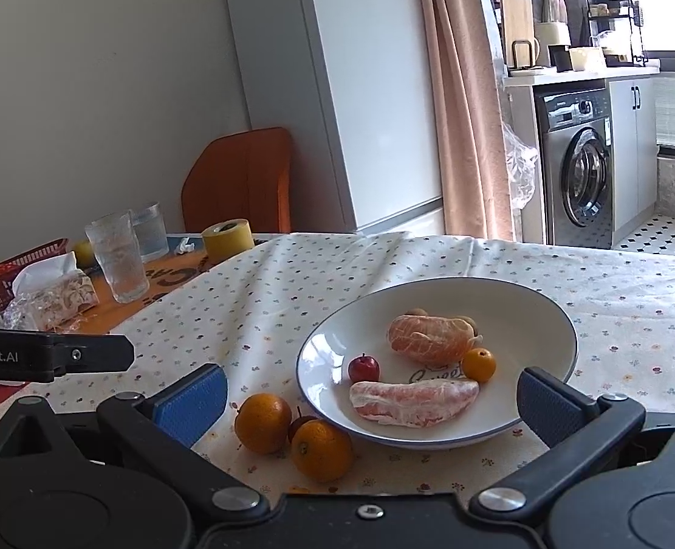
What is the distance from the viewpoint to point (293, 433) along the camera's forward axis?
0.951 feet

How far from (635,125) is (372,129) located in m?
1.699

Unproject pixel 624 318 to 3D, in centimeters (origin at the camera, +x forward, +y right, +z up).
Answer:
(34.4, 25.4, -4.1)

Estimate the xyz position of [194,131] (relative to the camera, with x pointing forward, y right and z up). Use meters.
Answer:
(1.429, -0.491, 0.479)

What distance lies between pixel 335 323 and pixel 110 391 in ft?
0.798

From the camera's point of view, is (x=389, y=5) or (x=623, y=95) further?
(x=623, y=95)

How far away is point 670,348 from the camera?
0.287 metres

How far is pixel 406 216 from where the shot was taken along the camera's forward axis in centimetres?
128.0

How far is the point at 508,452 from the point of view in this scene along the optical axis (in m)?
0.255

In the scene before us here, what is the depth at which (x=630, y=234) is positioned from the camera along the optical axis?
6.801 feet

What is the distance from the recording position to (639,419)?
7.2cm

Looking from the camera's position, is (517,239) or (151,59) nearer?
(151,59)

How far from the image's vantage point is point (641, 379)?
0.889ft

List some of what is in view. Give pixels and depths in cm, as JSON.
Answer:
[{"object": "plate", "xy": [551, 338], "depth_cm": 30.8}]

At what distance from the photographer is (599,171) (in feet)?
5.784

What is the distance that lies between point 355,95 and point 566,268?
0.822 m

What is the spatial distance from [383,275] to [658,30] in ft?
8.836

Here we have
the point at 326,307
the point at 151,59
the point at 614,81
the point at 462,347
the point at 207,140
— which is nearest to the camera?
the point at 462,347
